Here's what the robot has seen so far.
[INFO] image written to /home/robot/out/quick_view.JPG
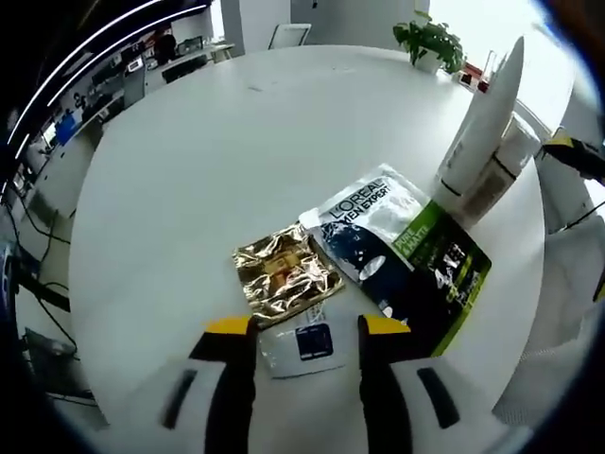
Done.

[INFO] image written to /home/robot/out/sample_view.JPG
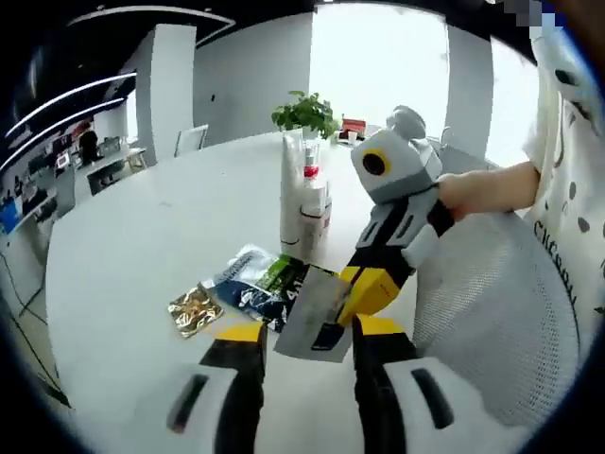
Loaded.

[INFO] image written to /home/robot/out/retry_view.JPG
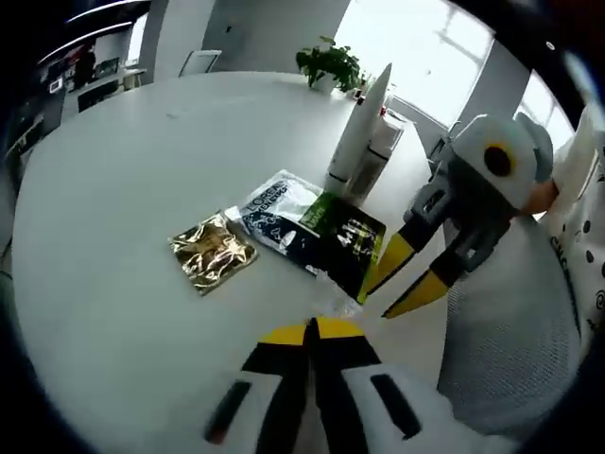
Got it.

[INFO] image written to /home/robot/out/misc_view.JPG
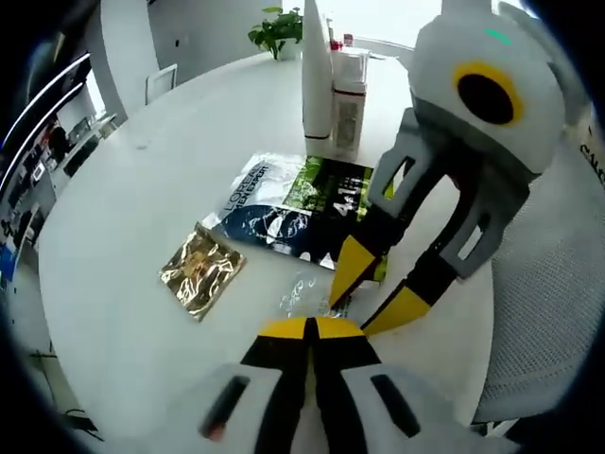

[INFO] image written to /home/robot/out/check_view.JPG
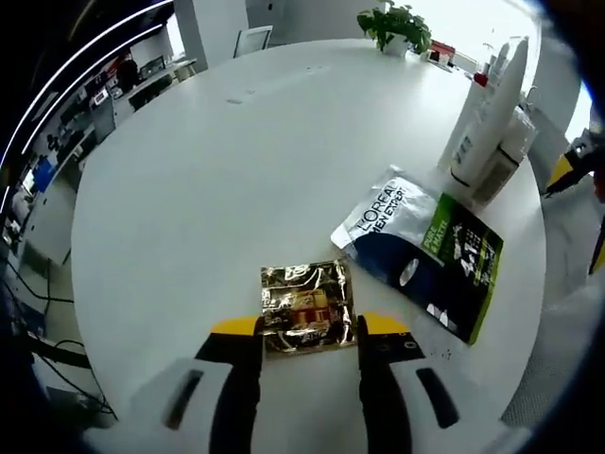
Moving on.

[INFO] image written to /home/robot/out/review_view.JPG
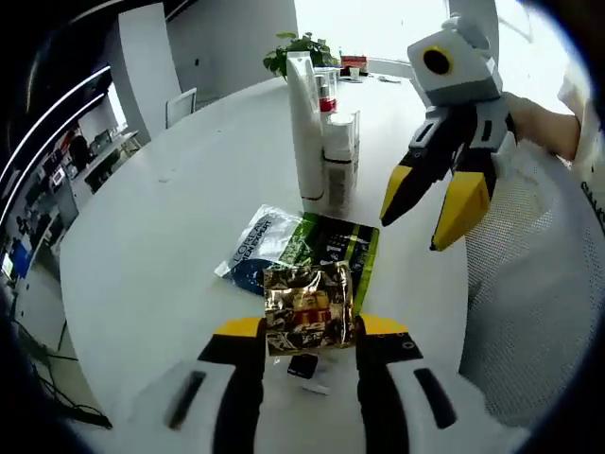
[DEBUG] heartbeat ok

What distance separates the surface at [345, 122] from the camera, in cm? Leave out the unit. 16.1
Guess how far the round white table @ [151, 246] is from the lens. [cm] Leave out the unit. 24.7
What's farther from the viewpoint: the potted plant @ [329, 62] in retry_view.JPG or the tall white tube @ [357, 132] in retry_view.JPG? potted plant
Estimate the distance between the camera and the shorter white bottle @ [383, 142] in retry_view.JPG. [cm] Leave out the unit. 19.4
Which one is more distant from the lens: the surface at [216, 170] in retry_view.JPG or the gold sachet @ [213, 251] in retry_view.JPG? surface at [216, 170] in retry_view.JPG
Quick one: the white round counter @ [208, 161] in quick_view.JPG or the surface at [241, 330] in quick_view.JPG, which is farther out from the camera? white round counter @ [208, 161] in quick_view.JPG
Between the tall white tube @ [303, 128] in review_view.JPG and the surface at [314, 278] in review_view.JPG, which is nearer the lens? surface at [314, 278] in review_view.JPG
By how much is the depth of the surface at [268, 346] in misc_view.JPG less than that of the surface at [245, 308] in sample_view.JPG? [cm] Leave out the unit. 15.1
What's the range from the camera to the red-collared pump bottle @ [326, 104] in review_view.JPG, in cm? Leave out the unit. 18.3
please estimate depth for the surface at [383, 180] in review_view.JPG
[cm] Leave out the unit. 28.6
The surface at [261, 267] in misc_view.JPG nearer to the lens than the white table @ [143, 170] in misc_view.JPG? yes
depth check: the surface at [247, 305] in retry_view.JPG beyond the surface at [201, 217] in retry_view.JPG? no
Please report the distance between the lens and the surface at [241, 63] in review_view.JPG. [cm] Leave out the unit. 197.3
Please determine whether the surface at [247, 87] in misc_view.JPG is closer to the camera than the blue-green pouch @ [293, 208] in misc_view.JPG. no
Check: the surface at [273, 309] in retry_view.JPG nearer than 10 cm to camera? no
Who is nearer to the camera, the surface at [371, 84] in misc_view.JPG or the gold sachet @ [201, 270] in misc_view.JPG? gold sachet @ [201, 270] in misc_view.JPG
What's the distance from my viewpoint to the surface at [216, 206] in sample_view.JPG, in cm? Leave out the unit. 43.7
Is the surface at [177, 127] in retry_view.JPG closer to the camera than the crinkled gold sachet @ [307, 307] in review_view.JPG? no
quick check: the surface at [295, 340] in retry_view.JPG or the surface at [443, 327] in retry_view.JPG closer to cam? surface at [295, 340] in retry_view.JPG
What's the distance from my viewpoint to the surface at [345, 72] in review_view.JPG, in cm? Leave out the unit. 106.5
